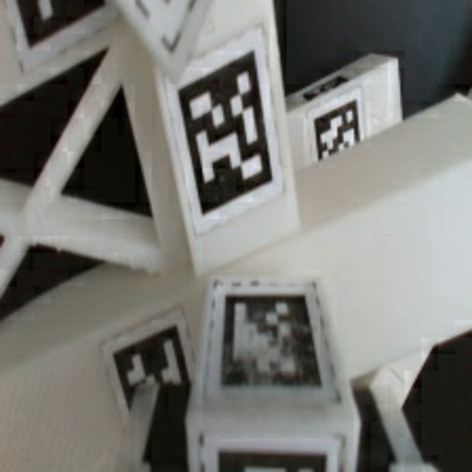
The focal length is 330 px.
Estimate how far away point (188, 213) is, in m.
0.095
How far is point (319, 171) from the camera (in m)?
0.118
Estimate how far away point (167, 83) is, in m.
0.087
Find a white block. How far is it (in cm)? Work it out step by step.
Pixel: (234, 180)
Edge pixels: (170, 142), (285, 128)
Size in the image = √((285 - 170)² + (142 - 128)²) = 116 px
Physical size ≈ 3.1 cm
Distance from the camera = focal length × physical size / size in the image = 330 × 3.1 / 116 = 8.8 cm
